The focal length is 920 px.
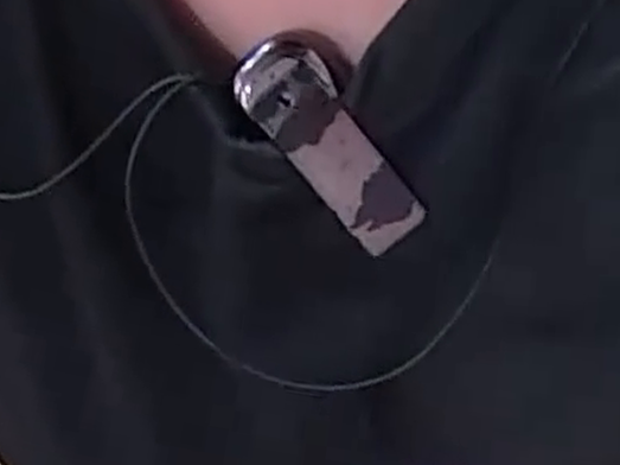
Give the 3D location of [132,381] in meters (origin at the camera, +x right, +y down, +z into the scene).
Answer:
(-0.058, 0.048, 0.300)

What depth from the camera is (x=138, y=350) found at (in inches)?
11.39

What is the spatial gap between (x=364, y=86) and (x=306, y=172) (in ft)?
0.078

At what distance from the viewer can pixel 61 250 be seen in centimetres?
27.4

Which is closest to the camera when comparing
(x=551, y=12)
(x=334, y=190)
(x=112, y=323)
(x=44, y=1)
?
(x=551, y=12)

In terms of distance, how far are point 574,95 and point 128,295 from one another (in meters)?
0.147

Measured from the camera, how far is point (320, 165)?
0.210 meters

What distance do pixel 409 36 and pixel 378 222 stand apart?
0.043 meters

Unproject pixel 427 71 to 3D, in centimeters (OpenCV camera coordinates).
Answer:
(2.6, -3.5, 19.8)

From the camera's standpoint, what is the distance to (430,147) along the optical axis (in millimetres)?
203

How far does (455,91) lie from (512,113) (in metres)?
0.013

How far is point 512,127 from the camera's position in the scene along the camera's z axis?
196 millimetres

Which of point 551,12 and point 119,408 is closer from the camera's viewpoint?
point 551,12

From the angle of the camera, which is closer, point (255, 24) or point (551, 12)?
point (551, 12)

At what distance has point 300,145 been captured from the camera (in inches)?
8.21

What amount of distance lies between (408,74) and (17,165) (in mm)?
122

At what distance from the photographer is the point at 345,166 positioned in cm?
20.9

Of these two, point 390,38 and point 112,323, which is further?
point 112,323

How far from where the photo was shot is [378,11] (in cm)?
20.6

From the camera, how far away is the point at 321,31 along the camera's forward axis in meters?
0.216

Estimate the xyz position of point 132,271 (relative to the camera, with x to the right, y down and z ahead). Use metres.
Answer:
(-0.052, 0.011, 0.268)

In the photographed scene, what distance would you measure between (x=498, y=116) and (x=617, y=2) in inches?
1.31

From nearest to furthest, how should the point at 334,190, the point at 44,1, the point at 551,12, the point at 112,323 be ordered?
the point at 551,12 → the point at 334,190 → the point at 44,1 → the point at 112,323
